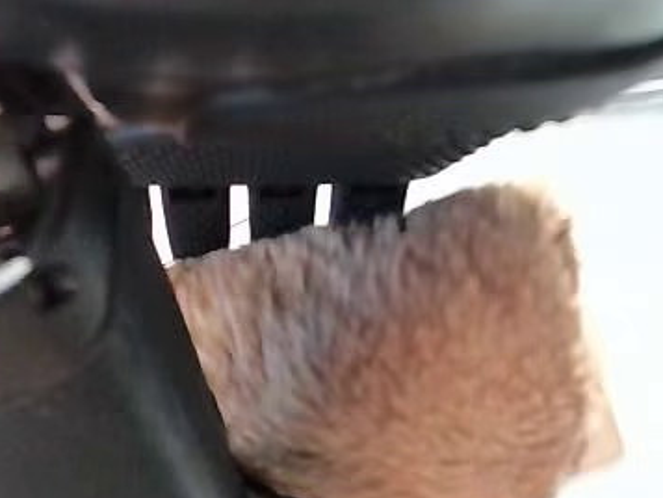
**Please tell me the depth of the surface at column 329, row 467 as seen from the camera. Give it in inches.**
3

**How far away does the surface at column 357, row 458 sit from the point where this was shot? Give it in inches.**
3

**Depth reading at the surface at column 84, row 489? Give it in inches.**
2

